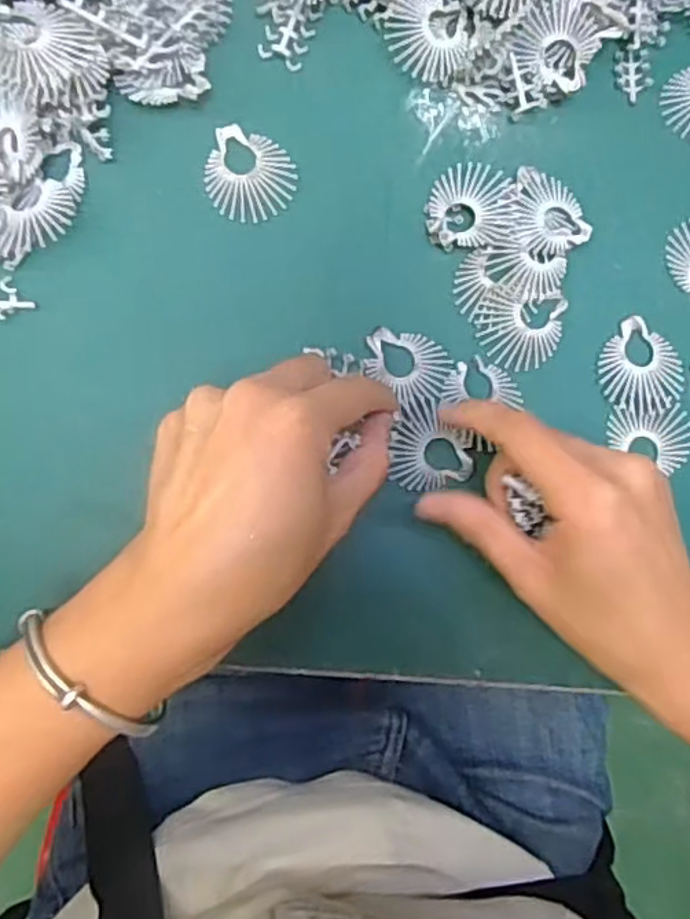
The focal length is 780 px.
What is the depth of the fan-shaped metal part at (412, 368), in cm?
35.0
